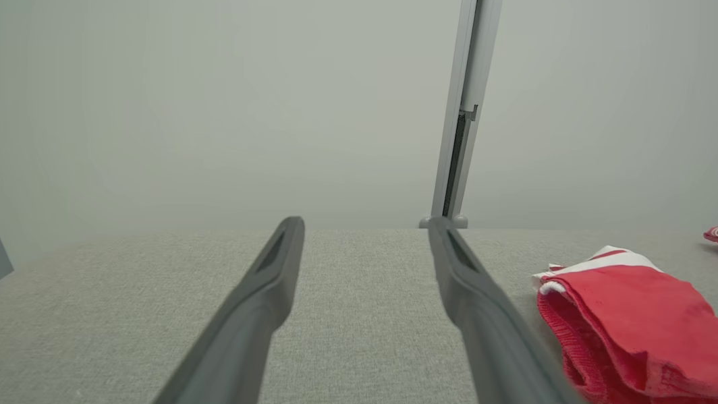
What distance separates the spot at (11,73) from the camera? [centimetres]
Around 61.9 cm.
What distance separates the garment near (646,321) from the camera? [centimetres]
Around 21.7 cm.
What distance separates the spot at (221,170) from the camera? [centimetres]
Around 72.3 cm.
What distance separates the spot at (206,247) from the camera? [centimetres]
Around 41.1 cm.
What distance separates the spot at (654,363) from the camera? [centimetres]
Around 17.3 cm.
